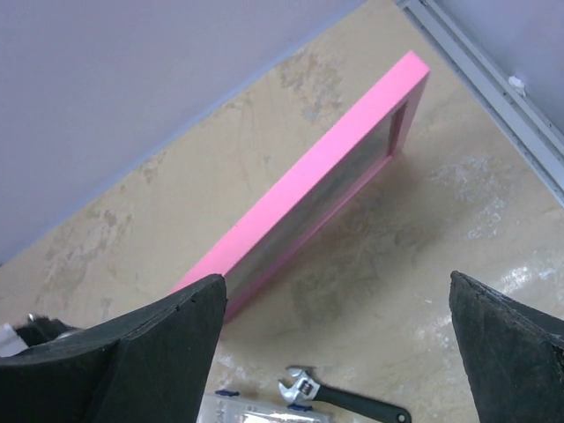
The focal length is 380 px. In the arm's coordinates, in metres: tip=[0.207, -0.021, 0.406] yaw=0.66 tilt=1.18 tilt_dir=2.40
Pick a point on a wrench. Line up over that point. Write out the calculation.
Wrench: at (306, 389)
Spot straight below the gripper: (452, 331)
Error right in the image ≈ -0.205 m
Error up in the image ≈ -0.075 m
Image right, in the arm's axes = (cos(yaw), sin(yaw)) = (cos(0.66), sin(0.66)) = (0.790, 0.613)
Image up, in the arm's axes = (-sin(yaw), cos(yaw)) = (-0.613, 0.790)
Move = error right · image right + error up · image up = -0.205 · (0.790, 0.613) + (-0.075) · (-0.613, 0.790) = (-0.116, -0.185) m
New position = tip + move = (0.207, -0.021) + (-0.116, -0.185) = (0.091, -0.206) m
Distance to move = √((-0.116)² + (-0.185)²) = 0.218 m
Lined up already (within 0.02 m)? 0.218 ≥ 0.02, so no
